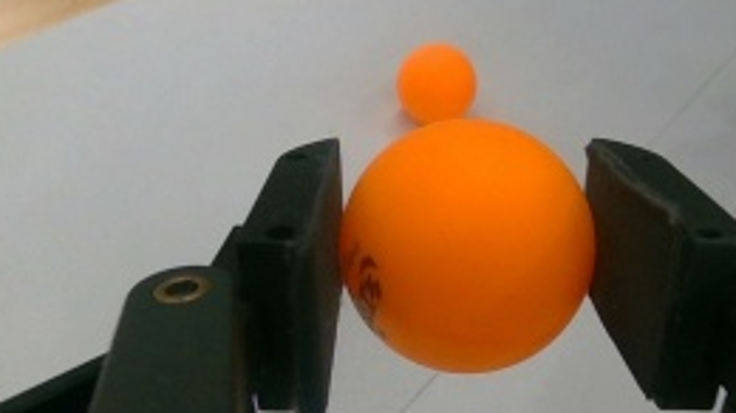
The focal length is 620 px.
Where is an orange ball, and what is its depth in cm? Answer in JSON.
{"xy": [440, 80], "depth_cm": 29.1}
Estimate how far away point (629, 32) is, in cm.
39.6
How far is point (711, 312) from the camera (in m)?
0.083
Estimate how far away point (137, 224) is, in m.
0.262
